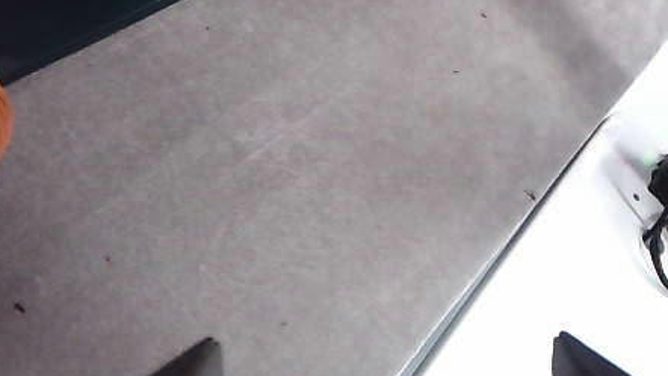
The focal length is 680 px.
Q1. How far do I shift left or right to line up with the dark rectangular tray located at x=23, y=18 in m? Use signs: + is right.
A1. -0.197

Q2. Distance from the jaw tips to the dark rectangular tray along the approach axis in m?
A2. 0.273

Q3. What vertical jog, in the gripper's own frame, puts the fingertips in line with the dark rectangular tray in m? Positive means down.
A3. -0.028

